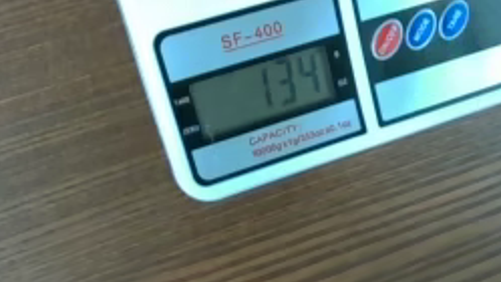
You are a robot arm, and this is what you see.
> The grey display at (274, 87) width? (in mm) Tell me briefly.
Probably around 21 millimeters.
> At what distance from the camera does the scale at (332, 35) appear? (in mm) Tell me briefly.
Depth: 236 millimeters.
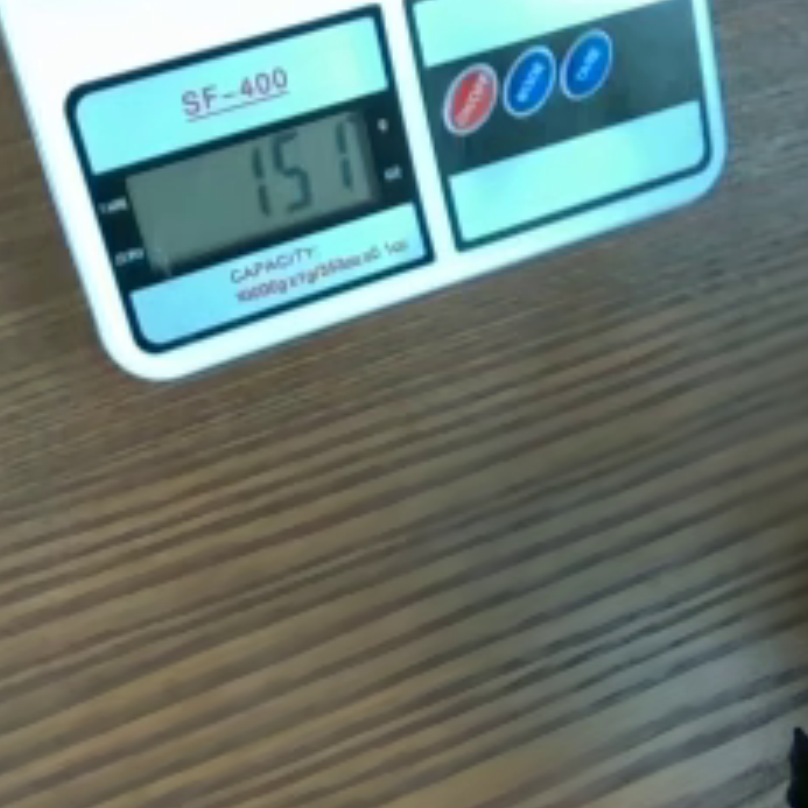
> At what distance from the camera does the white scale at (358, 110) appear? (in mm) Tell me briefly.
Depth: 236 millimeters.
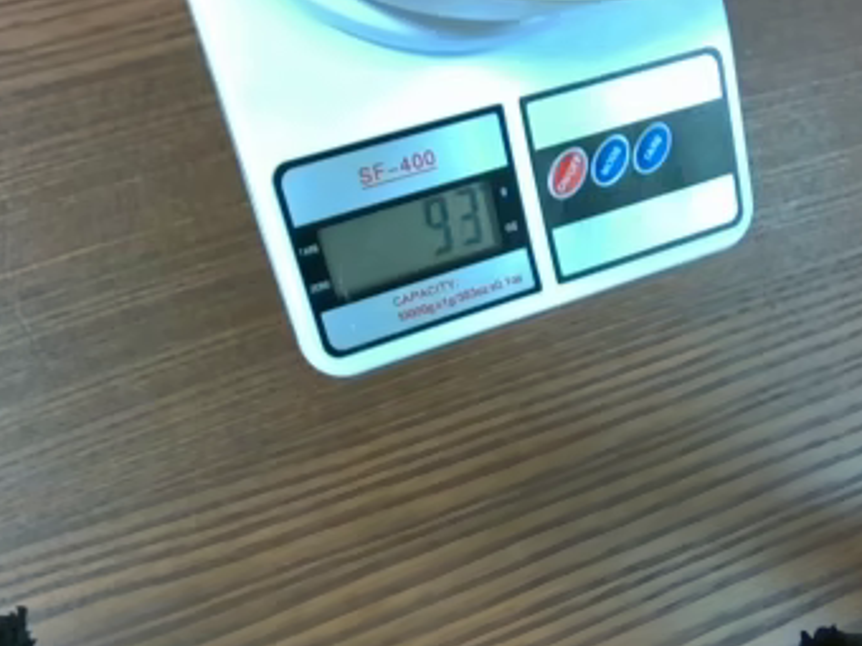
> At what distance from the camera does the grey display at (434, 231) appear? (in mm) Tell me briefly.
Depth: 234 millimeters.
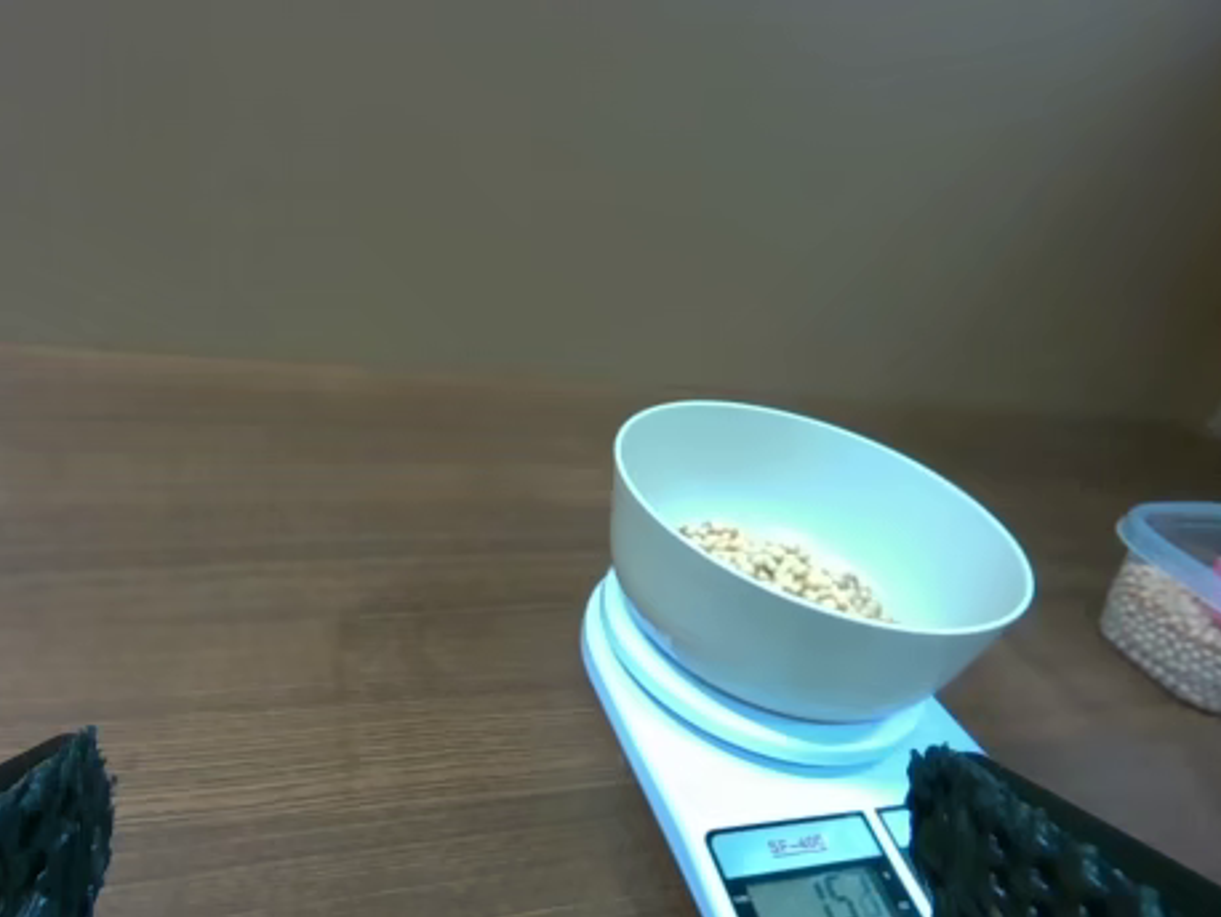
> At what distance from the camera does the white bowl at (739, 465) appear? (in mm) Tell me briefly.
Depth: 419 millimeters.
